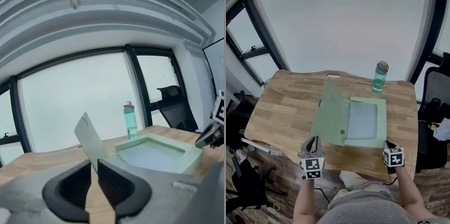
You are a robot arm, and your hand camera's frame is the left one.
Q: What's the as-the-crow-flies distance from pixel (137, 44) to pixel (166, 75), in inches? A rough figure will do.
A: They're about 25 inches apart.
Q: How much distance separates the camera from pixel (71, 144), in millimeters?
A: Looks like 924 millimeters.
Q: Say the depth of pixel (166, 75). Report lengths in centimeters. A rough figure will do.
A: It's about 123 centimeters away.
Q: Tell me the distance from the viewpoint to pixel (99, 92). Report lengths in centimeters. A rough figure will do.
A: 101 centimeters, roughly.
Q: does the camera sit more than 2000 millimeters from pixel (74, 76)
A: no
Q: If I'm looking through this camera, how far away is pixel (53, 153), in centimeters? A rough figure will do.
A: Its depth is about 53 centimeters.
